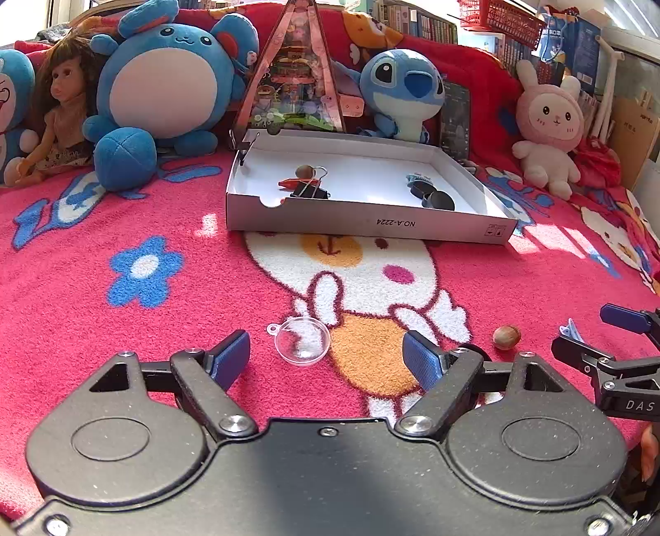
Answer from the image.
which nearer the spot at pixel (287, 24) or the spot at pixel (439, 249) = the spot at pixel (439, 249)
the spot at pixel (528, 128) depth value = 50.3 centimetres
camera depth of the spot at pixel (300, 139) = 42.0 centimetres
